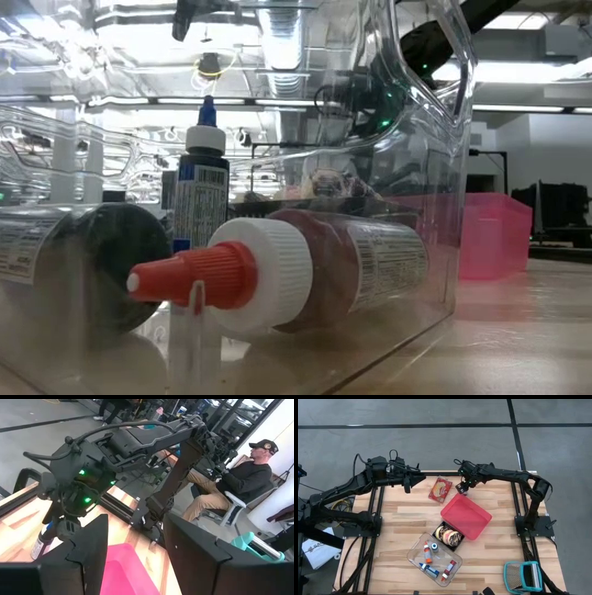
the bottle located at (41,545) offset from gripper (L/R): 18.6 centimetres to the left
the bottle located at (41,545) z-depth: 43.8 centimetres
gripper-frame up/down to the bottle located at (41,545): 21.6 centimetres down
